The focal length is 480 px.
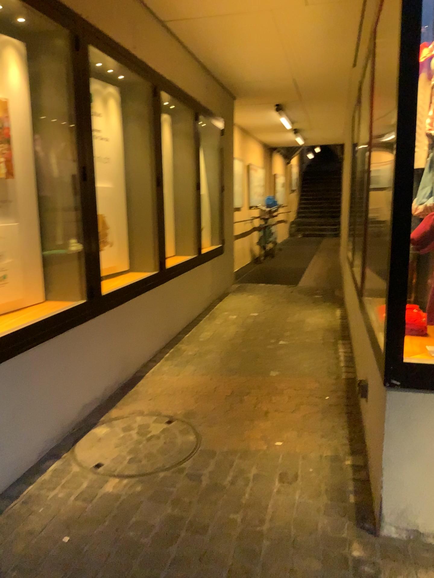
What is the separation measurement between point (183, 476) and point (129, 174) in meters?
2.43

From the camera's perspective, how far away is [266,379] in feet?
11.0

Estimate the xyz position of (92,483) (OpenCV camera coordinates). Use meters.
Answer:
(-0.54, 0.89, 2.12)

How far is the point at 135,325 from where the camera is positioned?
3.63 metres

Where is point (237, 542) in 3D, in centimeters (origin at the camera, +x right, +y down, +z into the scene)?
(8, 95, 176)

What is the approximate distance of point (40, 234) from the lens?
276cm

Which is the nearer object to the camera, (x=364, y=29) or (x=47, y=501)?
(x=47, y=501)

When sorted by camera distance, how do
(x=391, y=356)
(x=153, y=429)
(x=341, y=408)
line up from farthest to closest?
1. (x=341, y=408)
2. (x=153, y=429)
3. (x=391, y=356)

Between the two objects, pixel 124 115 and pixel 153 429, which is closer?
pixel 153 429

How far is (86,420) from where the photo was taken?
9.05ft

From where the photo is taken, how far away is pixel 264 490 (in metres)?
2.07

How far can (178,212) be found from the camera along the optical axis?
15.6ft

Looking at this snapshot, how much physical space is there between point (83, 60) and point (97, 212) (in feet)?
4.13

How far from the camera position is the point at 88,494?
6.68ft

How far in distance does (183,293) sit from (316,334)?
4.47 feet

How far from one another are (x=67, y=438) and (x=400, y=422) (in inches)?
68.2

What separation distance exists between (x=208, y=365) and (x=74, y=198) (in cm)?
161

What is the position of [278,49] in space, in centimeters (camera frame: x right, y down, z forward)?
(57, -214, 441)

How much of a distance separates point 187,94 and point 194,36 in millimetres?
699

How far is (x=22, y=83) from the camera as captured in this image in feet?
8.28

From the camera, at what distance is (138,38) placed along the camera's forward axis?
3484mm

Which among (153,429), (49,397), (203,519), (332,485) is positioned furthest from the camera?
(153,429)

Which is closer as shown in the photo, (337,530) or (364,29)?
(337,530)
